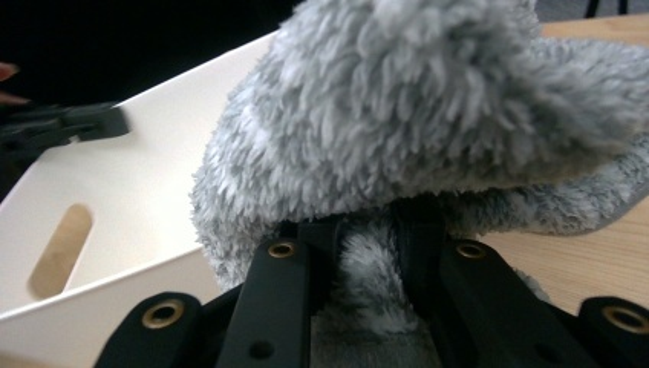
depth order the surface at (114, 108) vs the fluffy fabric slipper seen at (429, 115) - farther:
surface at (114, 108)
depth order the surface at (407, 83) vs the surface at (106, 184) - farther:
surface at (106, 184)
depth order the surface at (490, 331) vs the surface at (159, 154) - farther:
surface at (159, 154)
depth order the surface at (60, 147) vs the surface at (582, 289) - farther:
surface at (60, 147)
